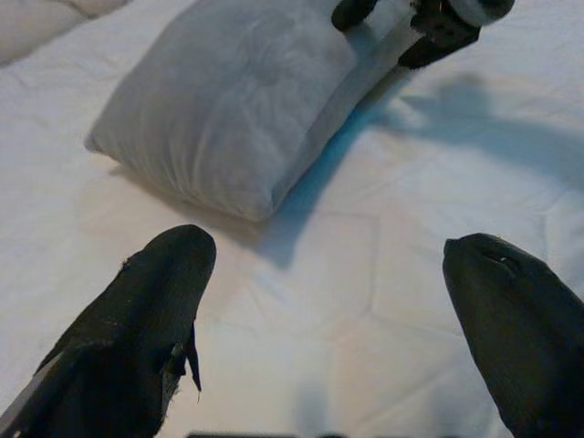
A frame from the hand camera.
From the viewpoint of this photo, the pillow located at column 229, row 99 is 27.5 centimeters away.
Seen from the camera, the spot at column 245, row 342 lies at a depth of 25.9 centimeters.
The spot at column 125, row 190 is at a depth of 40.0 centimeters.
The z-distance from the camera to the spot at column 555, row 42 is 38.9 centimeters.
